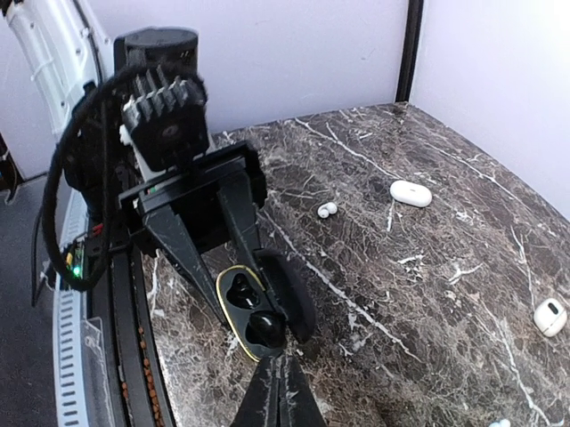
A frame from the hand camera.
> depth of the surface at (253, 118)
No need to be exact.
68 cm.
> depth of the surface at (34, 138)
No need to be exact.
48 cm.
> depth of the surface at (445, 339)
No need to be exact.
28 cm.
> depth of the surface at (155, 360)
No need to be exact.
27 cm.
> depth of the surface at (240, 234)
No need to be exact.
17 cm.
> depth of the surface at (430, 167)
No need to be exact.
51 cm.
